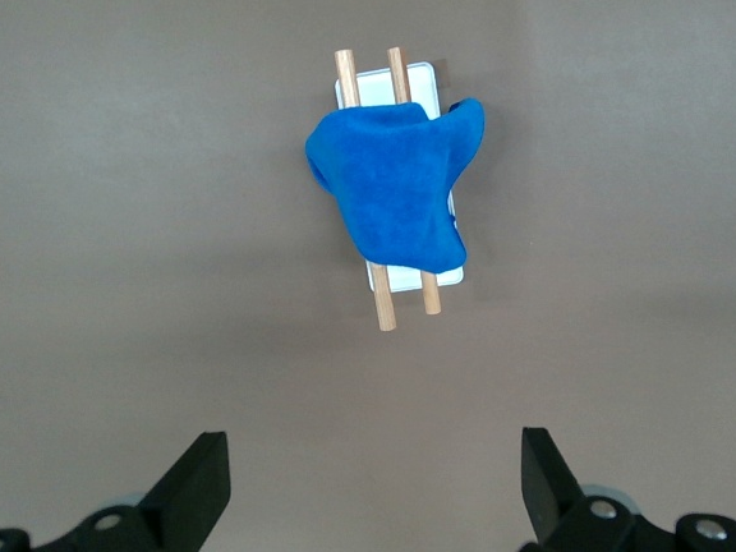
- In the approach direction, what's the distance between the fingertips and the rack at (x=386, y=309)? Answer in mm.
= 275
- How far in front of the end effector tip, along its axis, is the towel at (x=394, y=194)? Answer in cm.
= 25.7
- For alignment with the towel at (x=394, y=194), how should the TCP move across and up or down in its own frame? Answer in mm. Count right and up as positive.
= -3, 87
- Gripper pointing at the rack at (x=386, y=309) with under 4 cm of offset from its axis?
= Yes.
